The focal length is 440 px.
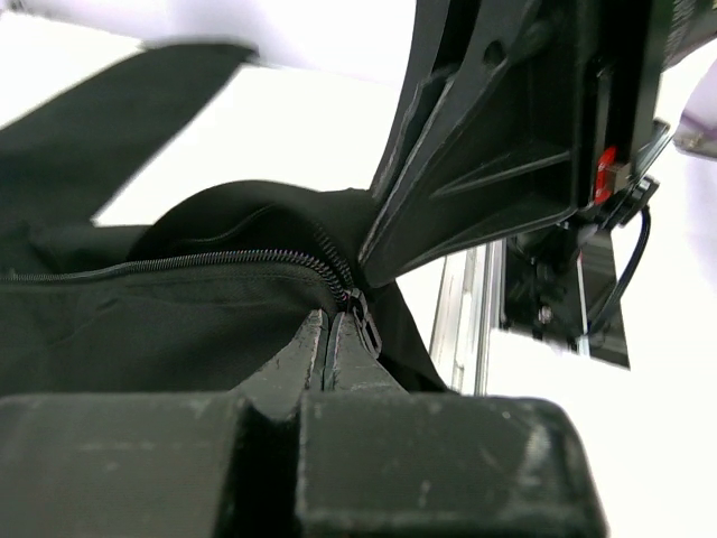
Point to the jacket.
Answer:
[168, 325]

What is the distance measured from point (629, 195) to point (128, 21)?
0.71m

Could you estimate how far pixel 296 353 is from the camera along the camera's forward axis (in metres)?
0.10

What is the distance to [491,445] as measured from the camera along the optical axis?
0.03 m

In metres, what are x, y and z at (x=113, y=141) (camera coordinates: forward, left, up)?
(0.451, 0.245, 0.136)

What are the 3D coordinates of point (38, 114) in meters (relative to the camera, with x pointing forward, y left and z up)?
(0.467, 0.335, 0.170)

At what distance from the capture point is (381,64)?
0.61m

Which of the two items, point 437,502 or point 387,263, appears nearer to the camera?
point 437,502

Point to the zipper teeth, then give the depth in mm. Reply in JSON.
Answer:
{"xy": [202, 261], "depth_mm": 214}

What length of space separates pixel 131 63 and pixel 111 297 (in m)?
0.42

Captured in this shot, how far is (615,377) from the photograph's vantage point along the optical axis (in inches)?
14.18

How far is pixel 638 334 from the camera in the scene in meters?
0.39

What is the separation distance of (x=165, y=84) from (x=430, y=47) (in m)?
0.49

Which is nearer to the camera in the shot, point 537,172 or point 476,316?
point 537,172

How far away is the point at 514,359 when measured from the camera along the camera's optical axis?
1.179ft

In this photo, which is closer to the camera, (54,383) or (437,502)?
(437,502)

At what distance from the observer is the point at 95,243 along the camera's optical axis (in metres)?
0.33

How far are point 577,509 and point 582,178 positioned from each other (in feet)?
0.44

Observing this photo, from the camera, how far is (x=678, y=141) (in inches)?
22.71
